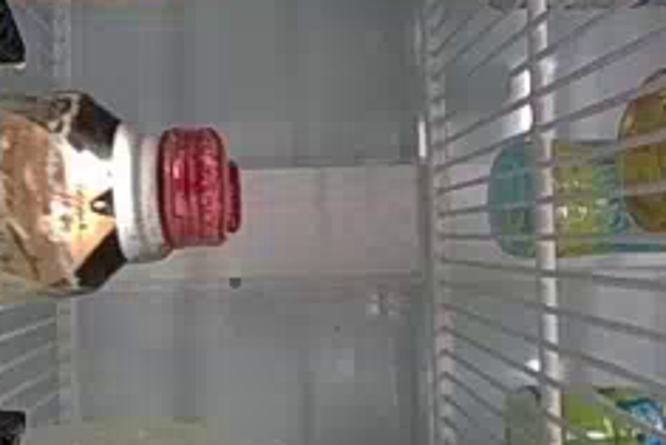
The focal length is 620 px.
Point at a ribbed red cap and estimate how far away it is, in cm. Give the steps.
Position in the image: (196, 171)
Endpoints: (196, 132), (204, 245)
Span in the image = sqrt((204 - 196)^2 + (245 - 132)^2) = 113 px
Real span ≈ 3.6 cm
Distance from the camera = focal length * real span / span in the image = 620 * 3.6 / 113 = 19.8 cm
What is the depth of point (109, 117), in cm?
19.1
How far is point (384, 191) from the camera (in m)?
0.47
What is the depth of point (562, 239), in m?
0.28
